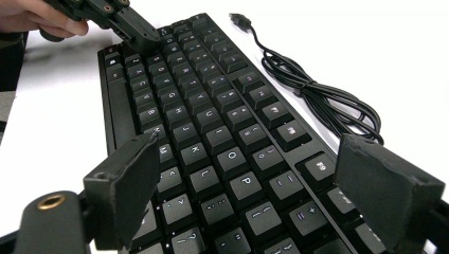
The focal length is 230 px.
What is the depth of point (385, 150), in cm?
7.5
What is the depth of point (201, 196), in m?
0.127
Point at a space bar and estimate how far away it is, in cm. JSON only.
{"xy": [124, 128], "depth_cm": 16.7}
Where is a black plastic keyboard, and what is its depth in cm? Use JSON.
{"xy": [248, 198], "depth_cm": 12.1}
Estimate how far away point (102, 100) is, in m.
0.214
